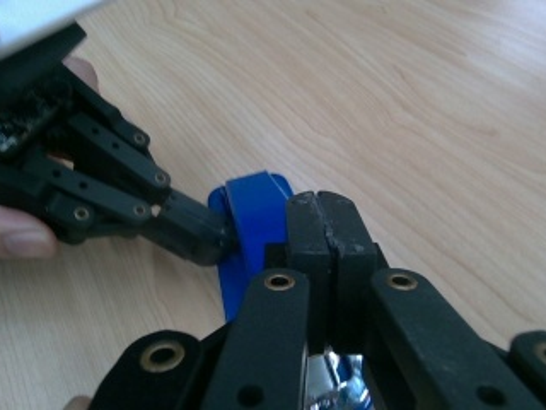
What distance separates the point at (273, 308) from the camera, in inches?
2.5 inches
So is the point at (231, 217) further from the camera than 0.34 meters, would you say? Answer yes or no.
No
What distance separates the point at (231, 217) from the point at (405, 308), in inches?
5.2 inches
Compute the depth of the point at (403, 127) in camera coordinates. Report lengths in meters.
0.254 meters
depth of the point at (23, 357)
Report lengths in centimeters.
17.9 centimeters
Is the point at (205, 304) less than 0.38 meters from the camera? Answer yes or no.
Yes
